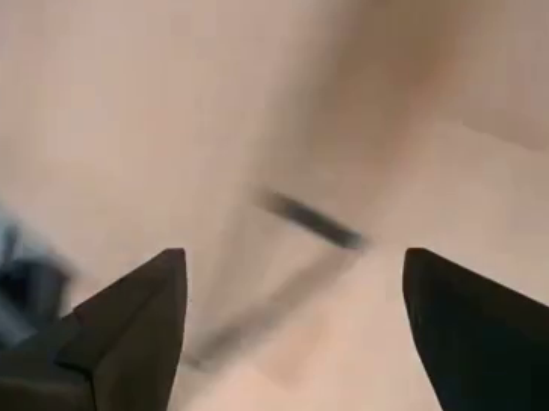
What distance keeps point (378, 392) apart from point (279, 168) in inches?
5.58

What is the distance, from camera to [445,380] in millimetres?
90

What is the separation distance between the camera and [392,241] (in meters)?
0.27

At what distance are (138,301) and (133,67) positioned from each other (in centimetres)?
8.1

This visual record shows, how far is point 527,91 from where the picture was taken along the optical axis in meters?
0.22

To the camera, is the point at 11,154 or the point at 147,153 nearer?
the point at 147,153

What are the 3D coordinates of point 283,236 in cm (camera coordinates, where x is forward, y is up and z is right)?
(29.5, -1.8, 0.5)

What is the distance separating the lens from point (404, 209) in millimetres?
258

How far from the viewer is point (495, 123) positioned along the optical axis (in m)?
0.23

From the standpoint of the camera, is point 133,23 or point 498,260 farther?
point 498,260

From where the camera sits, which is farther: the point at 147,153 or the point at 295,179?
the point at 295,179

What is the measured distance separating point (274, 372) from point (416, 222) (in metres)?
0.14

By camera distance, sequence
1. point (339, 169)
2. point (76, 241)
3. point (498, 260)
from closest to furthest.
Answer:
1. point (76, 241)
2. point (498, 260)
3. point (339, 169)

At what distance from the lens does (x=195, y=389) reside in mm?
359

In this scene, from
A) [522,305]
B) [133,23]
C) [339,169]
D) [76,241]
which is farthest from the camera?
[339,169]

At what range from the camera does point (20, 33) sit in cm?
15.2

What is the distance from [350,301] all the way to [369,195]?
6.4 centimetres

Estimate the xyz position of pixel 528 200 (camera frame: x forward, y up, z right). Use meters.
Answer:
(0.231, 0.003, 0.116)

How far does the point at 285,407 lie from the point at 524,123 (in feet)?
0.73

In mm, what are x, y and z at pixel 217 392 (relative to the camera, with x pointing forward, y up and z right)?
(349, -133, -41)

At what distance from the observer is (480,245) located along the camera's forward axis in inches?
9.66

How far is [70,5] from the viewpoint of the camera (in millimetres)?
140

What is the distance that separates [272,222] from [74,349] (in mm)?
236
